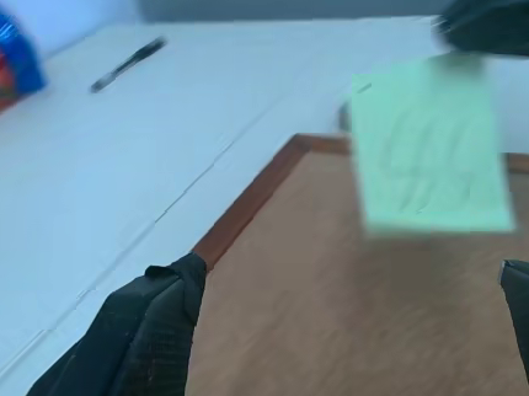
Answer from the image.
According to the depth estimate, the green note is 17.5 cm from the camera.
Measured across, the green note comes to 5.0 cm.
